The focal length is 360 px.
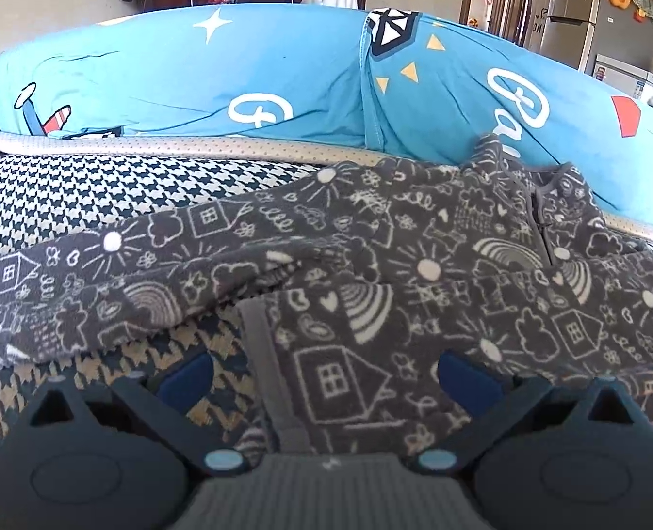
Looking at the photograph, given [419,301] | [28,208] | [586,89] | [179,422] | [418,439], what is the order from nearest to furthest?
[179,422]
[418,439]
[419,301]
[28,208]
[586,89]

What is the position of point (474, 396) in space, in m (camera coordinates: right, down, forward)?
(0.048, 0.042, 0.104)

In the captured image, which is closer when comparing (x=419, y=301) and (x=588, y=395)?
(x=588, y=395)

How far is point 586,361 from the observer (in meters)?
0.187

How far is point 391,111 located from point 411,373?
0.288 m

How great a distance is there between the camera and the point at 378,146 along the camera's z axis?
14.82 inches

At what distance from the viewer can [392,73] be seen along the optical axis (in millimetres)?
347

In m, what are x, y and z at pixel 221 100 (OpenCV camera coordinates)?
(-0.122, -0.191, 0.377)

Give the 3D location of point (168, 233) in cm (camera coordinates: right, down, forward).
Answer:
(-11.9, -2.4, 25.4)

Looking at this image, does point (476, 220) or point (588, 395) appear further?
point (476, 220)

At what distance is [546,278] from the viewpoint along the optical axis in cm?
23.6

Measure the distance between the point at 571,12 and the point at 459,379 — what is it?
2633mm

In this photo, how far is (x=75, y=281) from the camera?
0.221 meters

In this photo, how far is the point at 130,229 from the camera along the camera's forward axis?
252mm

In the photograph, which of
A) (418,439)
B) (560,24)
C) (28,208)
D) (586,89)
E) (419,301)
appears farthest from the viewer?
(560,24)

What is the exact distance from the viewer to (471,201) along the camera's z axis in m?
0.293

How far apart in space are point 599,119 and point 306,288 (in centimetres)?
42.4

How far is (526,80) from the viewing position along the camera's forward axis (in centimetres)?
32.9

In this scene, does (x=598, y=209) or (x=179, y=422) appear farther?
(x=598, y=209)

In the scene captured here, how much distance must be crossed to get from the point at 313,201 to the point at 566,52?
246.3 cm

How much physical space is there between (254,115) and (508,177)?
0.284 m

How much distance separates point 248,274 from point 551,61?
428 millimetres

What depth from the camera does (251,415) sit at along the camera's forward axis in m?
0.167
